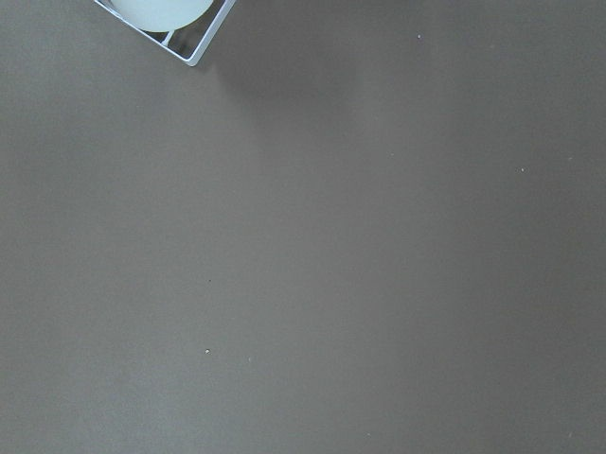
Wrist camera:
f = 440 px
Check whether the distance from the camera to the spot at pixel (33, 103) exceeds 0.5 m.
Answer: nope
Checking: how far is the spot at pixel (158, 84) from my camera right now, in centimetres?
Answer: 37.0 cm
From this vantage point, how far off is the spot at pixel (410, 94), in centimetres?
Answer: 36.3 cm
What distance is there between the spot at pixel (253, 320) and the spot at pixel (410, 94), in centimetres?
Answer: 23.2 cm
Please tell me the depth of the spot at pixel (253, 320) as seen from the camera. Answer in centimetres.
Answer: 38.2 cm
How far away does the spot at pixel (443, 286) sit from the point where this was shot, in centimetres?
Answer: 37.3 cm
